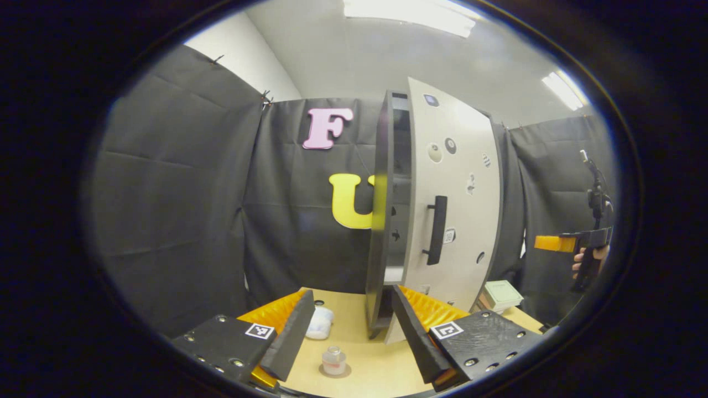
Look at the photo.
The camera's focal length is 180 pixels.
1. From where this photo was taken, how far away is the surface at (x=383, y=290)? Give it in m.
0.461 meters
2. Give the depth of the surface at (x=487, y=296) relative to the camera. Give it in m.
0.568 meters
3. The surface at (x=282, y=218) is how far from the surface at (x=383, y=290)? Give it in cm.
71.9 centimeters
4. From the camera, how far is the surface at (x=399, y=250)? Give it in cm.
75.5 centimeters
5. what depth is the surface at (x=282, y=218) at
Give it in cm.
94.8 centimeters
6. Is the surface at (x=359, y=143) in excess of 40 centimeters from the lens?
Yes
